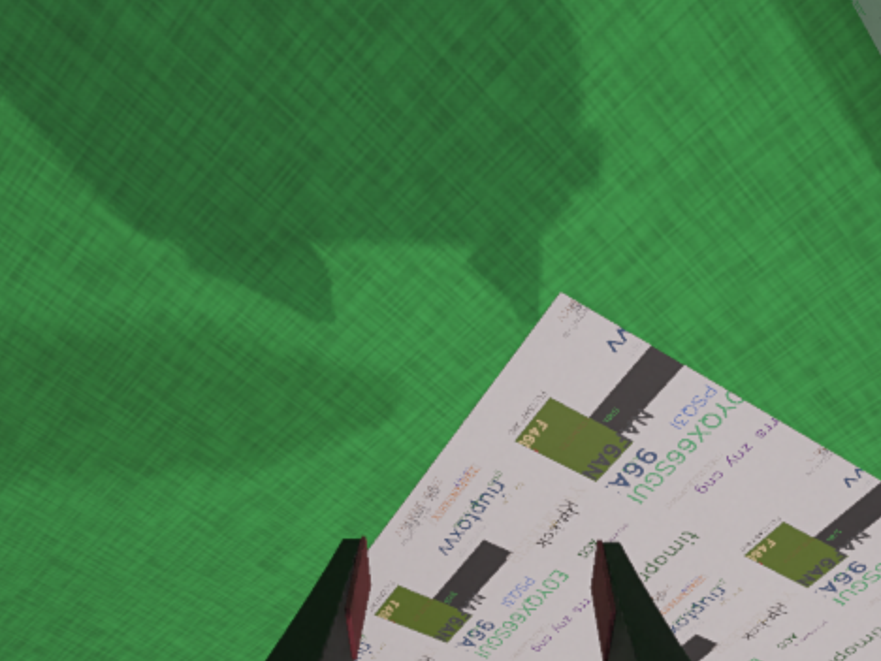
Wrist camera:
Q: From the wrist cam's point of view, where is the sheet of paper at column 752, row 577 relative to the gripper's aim, horizontally and vertically?
(A) 3.4 inches left; 2.8 inches down
(B) 3.4 inches right; 2.8 inches up
(C) 3.4 inches right; 2.8 inches down
(D) 3.4 inches left; 2.8 inches up
A: C
Q: In this image, how far are the gripper's fingertips from the surface at column 595, row 392?
(A) 4.3 inches
(B) 2.6 inches
A: B
Q: Distance the end effector must still advance to come level with the sheet of paper?
(A) 2.4 inches
(B) 4.7 inches
A: A
Q: Needed: the hand-frame displacement taking the fingertips to the surface at column 477, row 215.
(A) 0.1 inches left; 1.9 inches up; 2.3 inches forward
(B) 0.1 inches left; 1.9 inches down; 2.3 inches forward
A: A
